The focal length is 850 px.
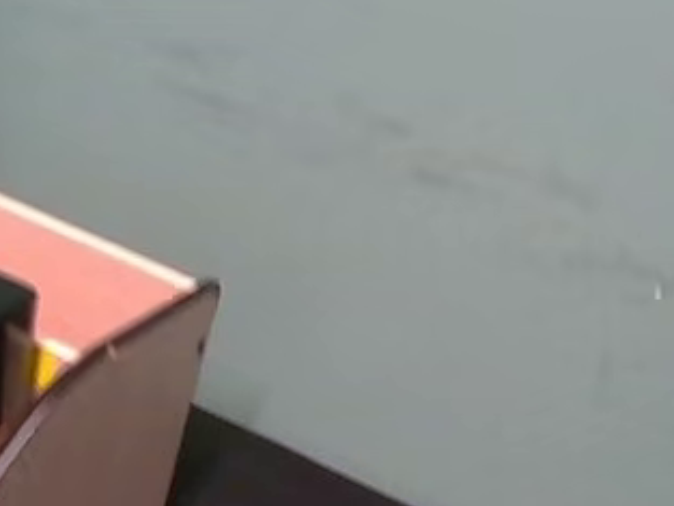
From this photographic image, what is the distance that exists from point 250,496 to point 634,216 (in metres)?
0.225

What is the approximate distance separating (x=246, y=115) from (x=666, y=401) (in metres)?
0.250

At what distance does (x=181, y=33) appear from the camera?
437 millimetres

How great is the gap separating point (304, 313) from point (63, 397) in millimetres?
239

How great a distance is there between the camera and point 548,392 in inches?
16.43

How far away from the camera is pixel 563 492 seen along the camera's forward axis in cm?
42.8

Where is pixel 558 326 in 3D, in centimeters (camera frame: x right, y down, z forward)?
(10.8, 3.6, 40.7)

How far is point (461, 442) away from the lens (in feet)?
1.444

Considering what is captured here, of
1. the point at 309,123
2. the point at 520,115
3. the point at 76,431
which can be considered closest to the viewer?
the point at 76,431

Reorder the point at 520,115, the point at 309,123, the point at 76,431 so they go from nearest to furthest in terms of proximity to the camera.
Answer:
the point at 76,431 → the point at 520,115 → the point at 309,123

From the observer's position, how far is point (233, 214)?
452mm

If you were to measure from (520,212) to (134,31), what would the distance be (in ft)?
0.705

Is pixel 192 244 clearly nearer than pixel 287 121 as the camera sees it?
No

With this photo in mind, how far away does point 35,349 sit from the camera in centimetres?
25.3

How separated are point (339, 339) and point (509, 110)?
0.482 feet

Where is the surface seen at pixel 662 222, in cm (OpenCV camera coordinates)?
(14.7, -1.4, 38.0)

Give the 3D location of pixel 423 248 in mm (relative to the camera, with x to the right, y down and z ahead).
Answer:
(43, -2, 421)

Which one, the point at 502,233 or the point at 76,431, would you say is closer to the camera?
the point at 76,431

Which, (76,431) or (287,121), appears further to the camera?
(287,121)

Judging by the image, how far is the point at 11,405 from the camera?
0.800 ft

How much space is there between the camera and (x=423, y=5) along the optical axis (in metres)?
0.393

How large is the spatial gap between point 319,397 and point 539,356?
123 mm

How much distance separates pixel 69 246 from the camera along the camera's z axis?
30.5 centimetres
